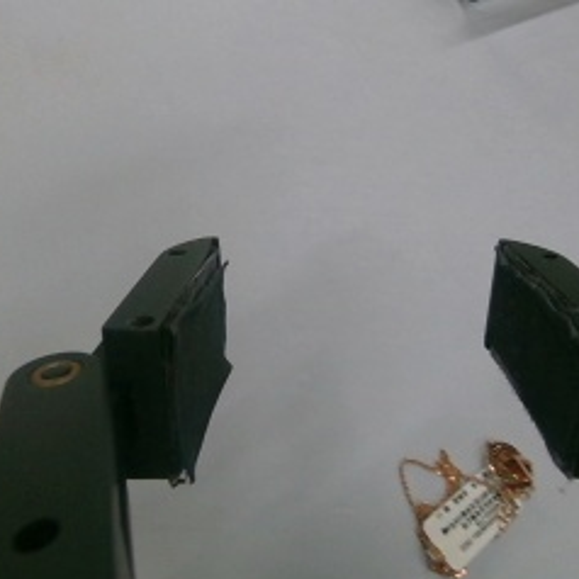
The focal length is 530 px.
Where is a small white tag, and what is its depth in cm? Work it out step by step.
Position in the image: (465, 526)
Endpoints: (447, 502), (488, 543)
Span in pixels = sqrt((488 - 447)^2 + (543 - 502)^2) = 58 px
Physical span ≈ 1.6 cm
Depth = focal length * physical span / span in pixels = 530 * 1.6 / 58 = 14.6 cm
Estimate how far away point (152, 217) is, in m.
0.170
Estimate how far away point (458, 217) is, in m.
0.195
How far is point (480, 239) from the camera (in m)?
0.193
